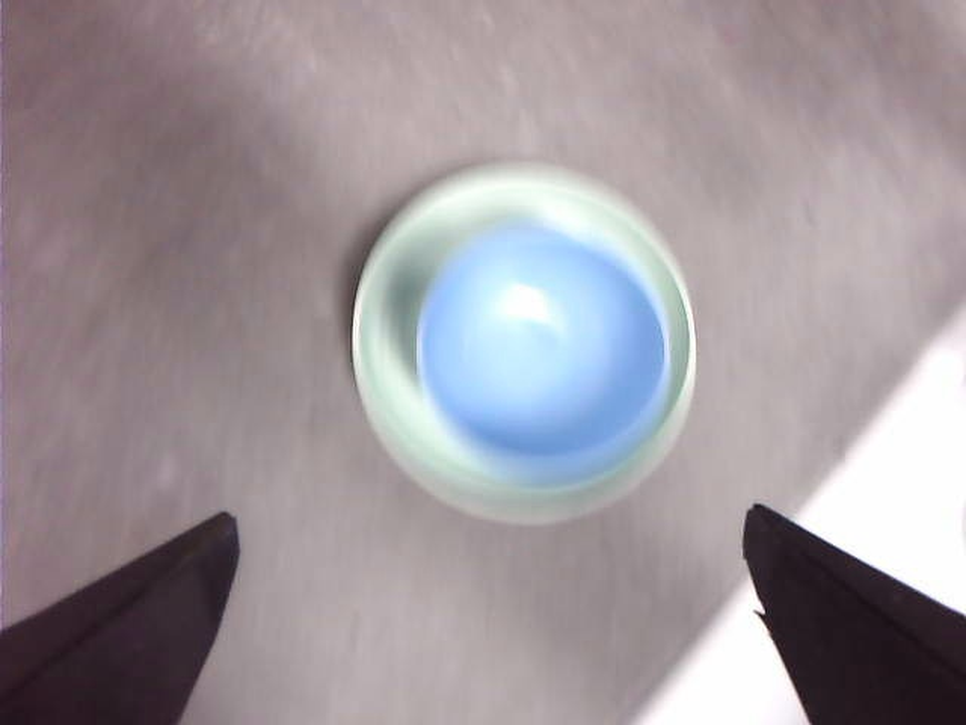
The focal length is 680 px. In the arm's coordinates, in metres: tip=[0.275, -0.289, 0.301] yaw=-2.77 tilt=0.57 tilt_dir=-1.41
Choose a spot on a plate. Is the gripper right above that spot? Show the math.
Plate: pixel (396, 352)
Spot straight below the gripper: (434, 508)
Gap right in the picture: about -0.023 m
Gap up in the picture: about 0.087 m
Picture right, in the arm's axes = (cos(yaw), sin(yaw)) = (cos(-2.77), sin(-2.77)) = (-0.932, -0.363)
Picture up, in the arm's axes = (-sin(yaw), cos(yaw)) = (0.363, -0.932)
Move = gap right * picture right + gap up * picture up = -0.023 * (-0.932, -0.363) + 0.087 * (0.363, -0.932) = (0.053, -0.073) m
New position = tip + move = (0.275, -0.289) + (0.053, -0.073) = (0.328, -0.362) m
Length of the move = sqrt(0.053^2 + (-0.073)^2) = 0.090 m
Lined up (within 0.02 m)? 0.090 >= 0.02, so no
